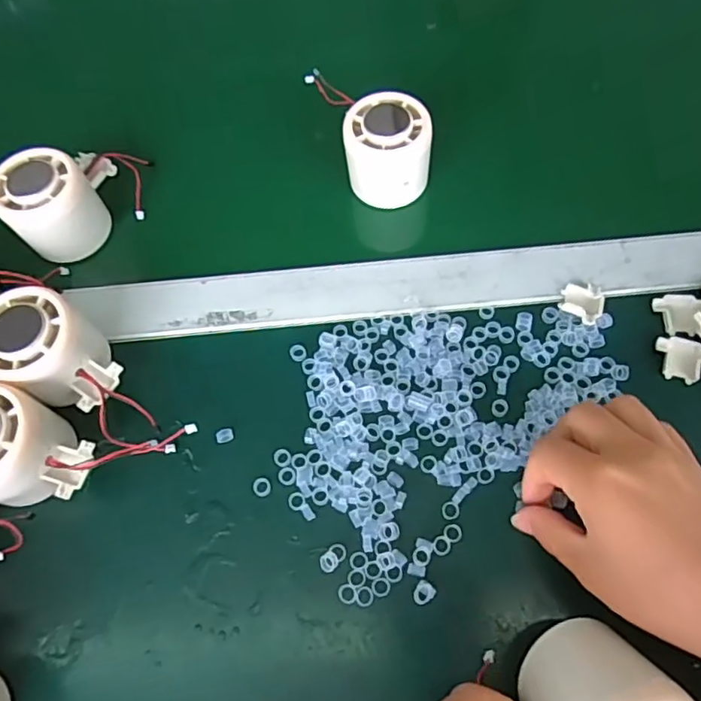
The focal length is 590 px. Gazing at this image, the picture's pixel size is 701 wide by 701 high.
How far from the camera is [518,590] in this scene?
0.990ft

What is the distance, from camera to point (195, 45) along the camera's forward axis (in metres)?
0.674

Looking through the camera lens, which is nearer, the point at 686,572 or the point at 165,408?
the point at 686,572

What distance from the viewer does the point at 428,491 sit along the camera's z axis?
0.324m

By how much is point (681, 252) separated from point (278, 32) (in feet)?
1.718

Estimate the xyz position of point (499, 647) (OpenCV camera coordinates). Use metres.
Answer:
(0.073, 0.146, 0.292)

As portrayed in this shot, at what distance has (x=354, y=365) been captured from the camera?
35.7 centimetres

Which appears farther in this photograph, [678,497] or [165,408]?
[165,408]

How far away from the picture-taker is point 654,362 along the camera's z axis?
0.346 m

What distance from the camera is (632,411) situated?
285mm

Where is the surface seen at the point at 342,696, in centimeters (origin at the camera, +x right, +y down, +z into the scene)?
(-0.4, 16.8, 29.2)

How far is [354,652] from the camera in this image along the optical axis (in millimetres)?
299

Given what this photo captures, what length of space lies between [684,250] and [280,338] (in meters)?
0.263

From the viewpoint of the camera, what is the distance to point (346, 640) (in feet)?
0.986

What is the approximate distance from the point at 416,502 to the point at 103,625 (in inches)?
6.85

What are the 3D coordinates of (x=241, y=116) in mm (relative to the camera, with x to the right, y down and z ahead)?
(-128, -274, 697)

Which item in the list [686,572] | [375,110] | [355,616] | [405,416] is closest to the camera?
[686,572]

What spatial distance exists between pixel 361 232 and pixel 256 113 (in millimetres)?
330

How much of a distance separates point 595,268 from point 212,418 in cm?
25.6

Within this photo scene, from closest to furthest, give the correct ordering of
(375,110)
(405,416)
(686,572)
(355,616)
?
(686,572)
(355,616)
(405,416)
(375,110)

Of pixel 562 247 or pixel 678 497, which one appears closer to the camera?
pixel 678 497

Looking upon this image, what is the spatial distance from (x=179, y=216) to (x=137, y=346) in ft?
1.220

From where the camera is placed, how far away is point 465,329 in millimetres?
363
